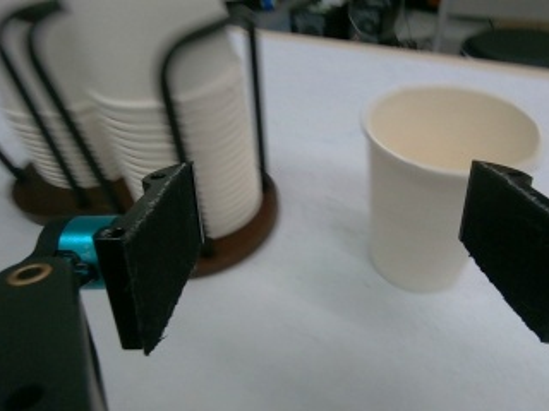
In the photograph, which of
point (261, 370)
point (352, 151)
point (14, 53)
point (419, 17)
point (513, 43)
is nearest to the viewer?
point (261, 370)

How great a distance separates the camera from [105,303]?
0.209 m

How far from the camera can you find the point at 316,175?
27.8cm

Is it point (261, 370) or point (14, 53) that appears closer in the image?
point (261, 370)

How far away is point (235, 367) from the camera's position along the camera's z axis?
17.6cm

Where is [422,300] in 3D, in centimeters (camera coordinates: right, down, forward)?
(7.9, 5.0, 19.2)

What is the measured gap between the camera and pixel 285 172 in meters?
0.284

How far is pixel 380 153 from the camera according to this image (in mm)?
152

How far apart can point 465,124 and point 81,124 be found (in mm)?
227

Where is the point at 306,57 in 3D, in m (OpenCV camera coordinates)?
(0.039, -0.177, 0.442)

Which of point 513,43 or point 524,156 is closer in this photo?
point 524,156

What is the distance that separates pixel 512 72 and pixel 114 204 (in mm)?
403

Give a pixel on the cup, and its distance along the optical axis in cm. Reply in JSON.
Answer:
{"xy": [443, 184], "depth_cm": 14.1}

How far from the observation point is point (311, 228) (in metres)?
0.238

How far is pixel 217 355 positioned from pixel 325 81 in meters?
0.303

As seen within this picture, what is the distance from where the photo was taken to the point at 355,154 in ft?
0.963

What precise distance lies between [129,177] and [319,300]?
12.1 cm

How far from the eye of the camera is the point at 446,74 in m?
0.383
